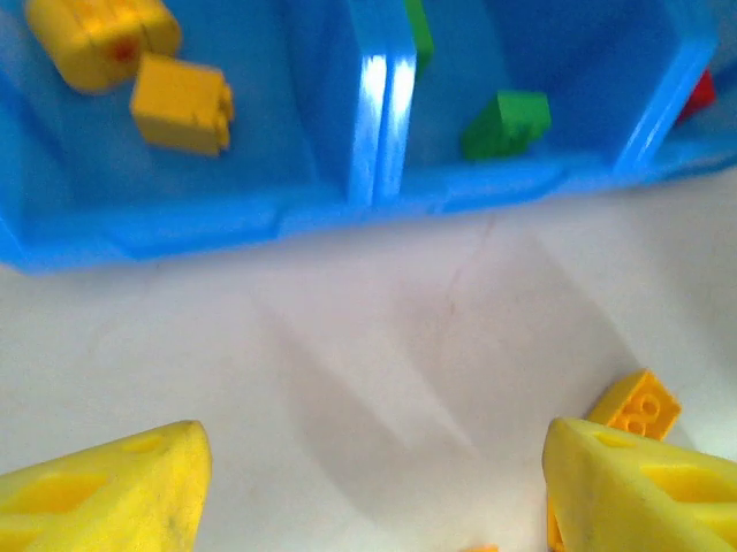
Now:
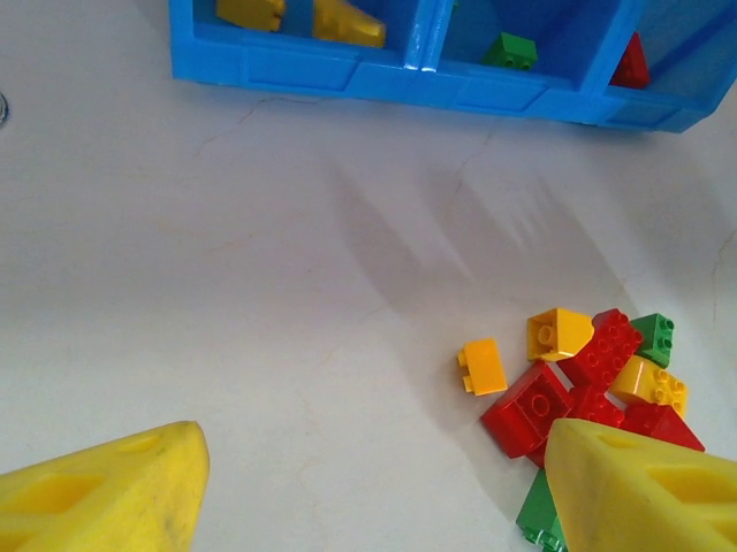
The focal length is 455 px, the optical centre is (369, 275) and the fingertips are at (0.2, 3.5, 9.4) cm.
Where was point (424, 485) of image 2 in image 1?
out of view
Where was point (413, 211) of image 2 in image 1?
[389, 366]
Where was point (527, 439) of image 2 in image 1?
out of view
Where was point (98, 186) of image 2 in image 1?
out of view
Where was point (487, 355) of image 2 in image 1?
out of view
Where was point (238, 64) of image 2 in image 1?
[109, 246]
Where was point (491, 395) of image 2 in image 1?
out of view
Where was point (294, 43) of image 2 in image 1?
[185, 206]
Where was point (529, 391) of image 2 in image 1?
out of view
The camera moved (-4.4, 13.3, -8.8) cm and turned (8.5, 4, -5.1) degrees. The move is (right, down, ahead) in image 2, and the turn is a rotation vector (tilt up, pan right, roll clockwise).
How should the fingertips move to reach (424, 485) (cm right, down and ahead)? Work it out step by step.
Match in image 1: out of view, so can't triangulate
Depth by eye ≈ 26.3 cm
Right of the camera ≈ 3.2 cm
Down from the camera ≈ 12.3 cm
Offset = (right, down, depth) − fingertips = (3.2, 12.3, 26.3) − (0.2, 3.5, 9.4) = (3.0, 8.8, 16.9) cm
Between the fingers? no
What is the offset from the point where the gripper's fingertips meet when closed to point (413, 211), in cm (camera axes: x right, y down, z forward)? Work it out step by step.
Match in image 1: (389, 366)
Lens distortion: small
Corrected for the turn = (389, 366) rotated by (-8.5, -4, 5.1) degrees = (346, 439)
Parallax in y = 439 − 211 = 228 px
Pixels from centre = 439 − 275 = 164 px
Depth = (focal length × move down − pixels from centre × move ahead) ÷ parallax = (455 × 13.3 − 164 × (-8.8)) ÷ 228 = (6051.5 − (-1443.2)) ÷ 228 = 7494.7 ÷ 228 = 32.9 cm
Right of the camera = (x − centre x) × depth ÷ focal length = (413 − 369) × 32.9 ÷ 455 = 3.2 cm
Down from the camera = (y − centre y) × depth ÷ focal length = (211 − 275) × 32.9 ÷ 455 = -4.6 cm
Offset = (right, down, depth) − fingertips = (3.2, -4.6, 32.9) − (0.2, 3.5, 9.4) = (3.0, -8.1, 23.5) cm
Between the fingers? no
